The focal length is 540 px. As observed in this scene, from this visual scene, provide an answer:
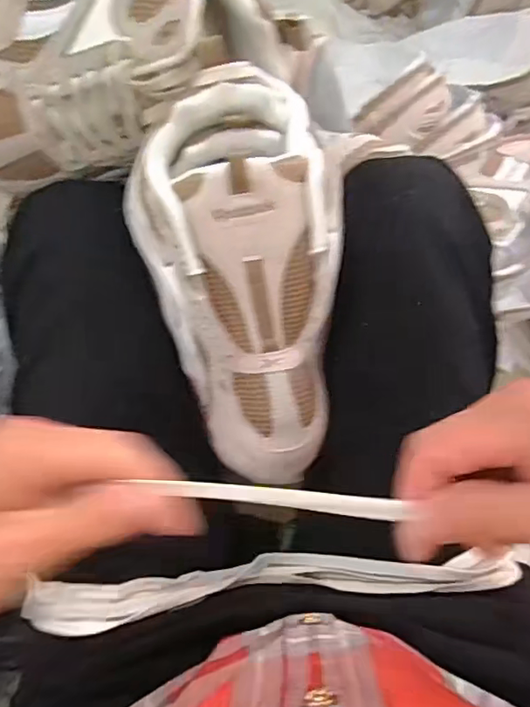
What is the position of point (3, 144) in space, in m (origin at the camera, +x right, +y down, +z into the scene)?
(-0.173, -0.139, 0.359)

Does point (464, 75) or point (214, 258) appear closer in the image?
point (214, 258)

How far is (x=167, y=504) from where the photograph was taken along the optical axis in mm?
215

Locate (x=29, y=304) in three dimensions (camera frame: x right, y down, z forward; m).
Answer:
(-0.160, -0.033, 0.366)

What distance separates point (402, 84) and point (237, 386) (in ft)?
1.466

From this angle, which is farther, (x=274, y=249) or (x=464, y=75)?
(x=464, y=75)

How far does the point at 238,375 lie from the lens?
34.7 centimetres

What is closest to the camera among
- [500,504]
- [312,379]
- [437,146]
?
[500,504]

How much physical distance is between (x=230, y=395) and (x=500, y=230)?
359 mm

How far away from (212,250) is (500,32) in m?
0.712

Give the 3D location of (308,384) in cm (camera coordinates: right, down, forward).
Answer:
(2.8, 2.0, 34.9)

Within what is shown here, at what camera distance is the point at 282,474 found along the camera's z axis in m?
0.355

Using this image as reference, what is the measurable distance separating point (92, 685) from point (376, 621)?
180 millimetres

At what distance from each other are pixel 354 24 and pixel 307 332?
759 mm

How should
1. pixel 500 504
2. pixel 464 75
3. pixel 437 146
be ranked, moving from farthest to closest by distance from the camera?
pixel 464 75
pixel 437 146
pixel 500 504

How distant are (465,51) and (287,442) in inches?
28.76

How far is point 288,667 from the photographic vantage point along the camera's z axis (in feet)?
0.811

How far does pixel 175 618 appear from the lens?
35.1cm

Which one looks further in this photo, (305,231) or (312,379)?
(312,379)

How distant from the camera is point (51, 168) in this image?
0.381m

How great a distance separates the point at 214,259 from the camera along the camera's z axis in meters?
0.304

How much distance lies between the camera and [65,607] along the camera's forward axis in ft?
1.081

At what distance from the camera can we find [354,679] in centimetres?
22.5
